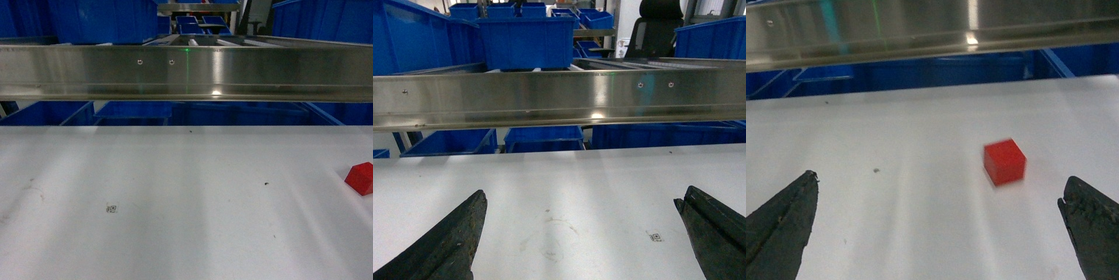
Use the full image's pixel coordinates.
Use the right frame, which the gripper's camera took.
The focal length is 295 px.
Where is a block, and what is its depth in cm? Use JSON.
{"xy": [1005, 161], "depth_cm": 31.9}
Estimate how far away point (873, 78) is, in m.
0.787
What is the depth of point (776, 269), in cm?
7.7
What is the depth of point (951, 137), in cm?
40.6
